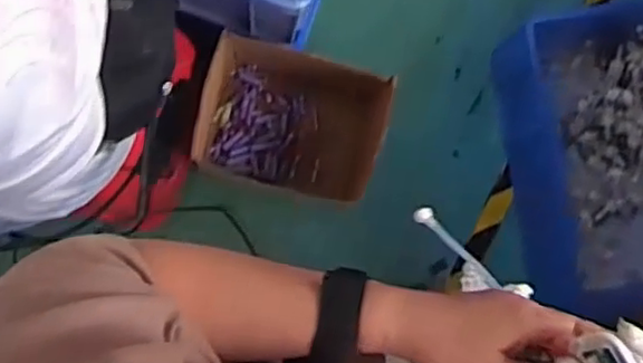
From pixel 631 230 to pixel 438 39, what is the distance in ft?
1.76

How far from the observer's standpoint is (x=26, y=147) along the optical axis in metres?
0.67

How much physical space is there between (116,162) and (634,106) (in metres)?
1.00

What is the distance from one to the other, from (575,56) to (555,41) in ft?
0.43

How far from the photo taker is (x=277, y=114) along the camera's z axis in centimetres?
144.6

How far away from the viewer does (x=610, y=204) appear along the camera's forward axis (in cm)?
143.8

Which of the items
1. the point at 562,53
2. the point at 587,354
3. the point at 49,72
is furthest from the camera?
the point at 562,53

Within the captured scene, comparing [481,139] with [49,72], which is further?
[481,139]

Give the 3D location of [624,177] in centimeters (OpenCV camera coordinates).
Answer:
(58.6, -0.9, 143.7)

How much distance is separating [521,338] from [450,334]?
4.1 cm

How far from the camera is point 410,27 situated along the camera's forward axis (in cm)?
149.8

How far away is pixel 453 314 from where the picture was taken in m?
0.44

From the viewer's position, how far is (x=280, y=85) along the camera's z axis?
56.70 inches

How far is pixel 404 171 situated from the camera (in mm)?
1433

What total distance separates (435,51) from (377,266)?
449 millimetres

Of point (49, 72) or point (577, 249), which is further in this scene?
point (577, 249)

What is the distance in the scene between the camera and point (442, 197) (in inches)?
56.88

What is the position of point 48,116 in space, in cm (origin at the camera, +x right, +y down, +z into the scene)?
(-25.0, -5.9, 66.6)

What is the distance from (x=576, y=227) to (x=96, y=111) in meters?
0.98

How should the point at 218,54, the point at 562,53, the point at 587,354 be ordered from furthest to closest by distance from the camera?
the point at 562,53 > the point at 218,54 > the point at 587,354

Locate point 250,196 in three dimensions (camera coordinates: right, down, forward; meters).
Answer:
(-0.131, 0.027, 1.355)

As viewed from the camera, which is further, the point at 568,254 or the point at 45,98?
the point at 568,254

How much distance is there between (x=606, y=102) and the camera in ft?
4.66
